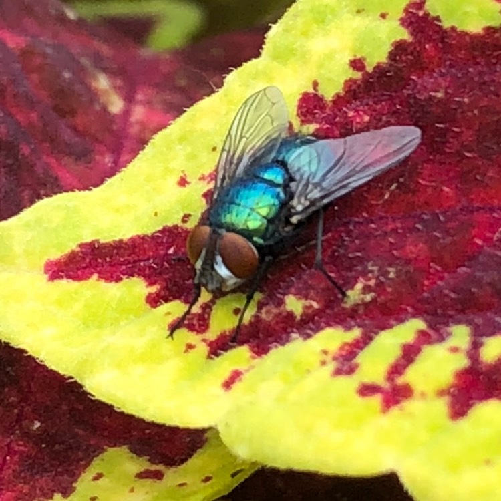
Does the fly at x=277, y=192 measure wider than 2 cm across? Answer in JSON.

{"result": false}

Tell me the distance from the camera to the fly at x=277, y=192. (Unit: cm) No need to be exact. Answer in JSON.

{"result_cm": 7}

